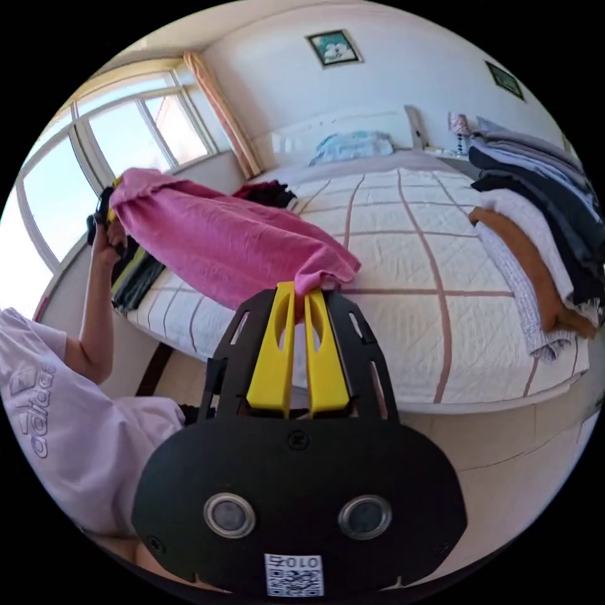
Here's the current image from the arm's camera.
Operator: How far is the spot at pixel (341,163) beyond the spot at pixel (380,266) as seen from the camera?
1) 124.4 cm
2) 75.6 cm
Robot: 2)
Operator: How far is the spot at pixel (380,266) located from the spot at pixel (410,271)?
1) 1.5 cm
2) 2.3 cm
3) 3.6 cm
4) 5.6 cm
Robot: 4)
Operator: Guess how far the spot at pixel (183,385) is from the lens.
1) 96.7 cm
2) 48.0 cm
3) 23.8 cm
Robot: 1)
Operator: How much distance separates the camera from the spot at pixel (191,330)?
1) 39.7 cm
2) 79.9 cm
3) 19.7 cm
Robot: 1)
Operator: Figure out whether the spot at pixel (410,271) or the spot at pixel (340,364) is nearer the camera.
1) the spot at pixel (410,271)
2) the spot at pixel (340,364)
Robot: 2)
